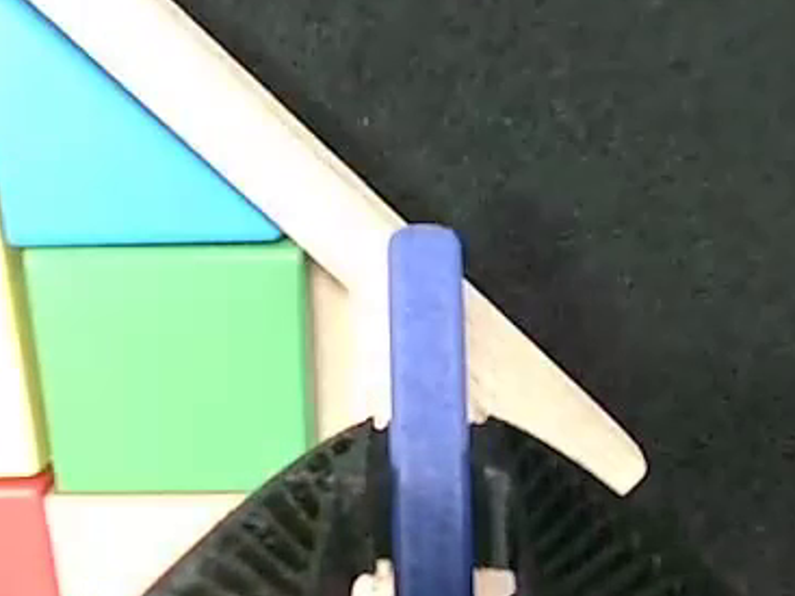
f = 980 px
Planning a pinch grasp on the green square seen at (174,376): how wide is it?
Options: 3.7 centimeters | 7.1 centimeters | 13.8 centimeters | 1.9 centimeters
3.7 centimeters
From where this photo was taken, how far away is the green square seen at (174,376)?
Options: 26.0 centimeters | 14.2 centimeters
14.2 centimeters
